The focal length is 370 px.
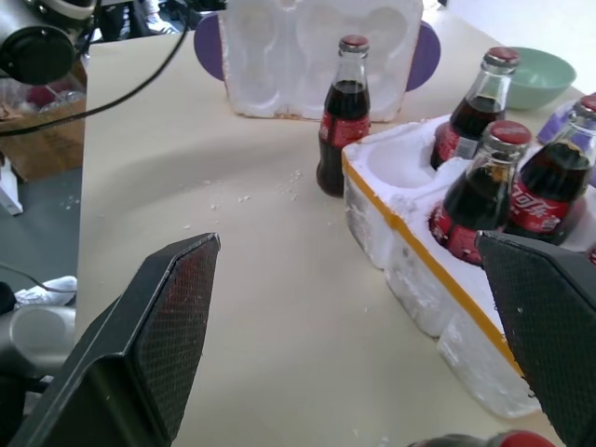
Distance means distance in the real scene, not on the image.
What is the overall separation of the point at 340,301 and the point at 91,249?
277 mm

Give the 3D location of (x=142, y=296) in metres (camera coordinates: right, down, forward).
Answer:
(-0.027, 0.013, 0.065)

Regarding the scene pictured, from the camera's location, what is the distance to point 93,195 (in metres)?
0.457

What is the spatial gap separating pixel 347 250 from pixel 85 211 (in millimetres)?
317

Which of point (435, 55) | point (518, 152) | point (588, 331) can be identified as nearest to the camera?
point (588, 331)

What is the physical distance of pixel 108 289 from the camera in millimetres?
370

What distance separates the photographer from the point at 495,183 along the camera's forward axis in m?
0.242

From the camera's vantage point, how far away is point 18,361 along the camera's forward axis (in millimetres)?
434

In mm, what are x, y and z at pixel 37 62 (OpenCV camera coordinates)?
(-214, -134, 302)

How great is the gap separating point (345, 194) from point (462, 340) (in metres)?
0.173

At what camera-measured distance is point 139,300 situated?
64 mm

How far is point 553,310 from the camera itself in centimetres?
7.0

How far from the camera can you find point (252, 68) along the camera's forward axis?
49.2 centimetres

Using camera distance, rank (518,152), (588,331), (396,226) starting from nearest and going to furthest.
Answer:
1. (588,331)
2. (518,152)
3. (396,226)

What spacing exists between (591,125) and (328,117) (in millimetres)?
221

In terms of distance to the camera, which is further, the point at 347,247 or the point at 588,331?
the point at 347,247

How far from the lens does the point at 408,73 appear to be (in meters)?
0.501

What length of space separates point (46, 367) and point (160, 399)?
1.633 ft

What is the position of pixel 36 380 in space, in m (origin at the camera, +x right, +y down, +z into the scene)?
(-0.319, 0.196, 0.449)

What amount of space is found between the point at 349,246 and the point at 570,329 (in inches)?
13.10

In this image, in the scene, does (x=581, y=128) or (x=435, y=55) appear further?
(x=435, y=55)

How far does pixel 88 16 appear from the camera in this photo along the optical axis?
32.0 cm

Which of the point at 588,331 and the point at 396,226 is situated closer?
the point at 588,331
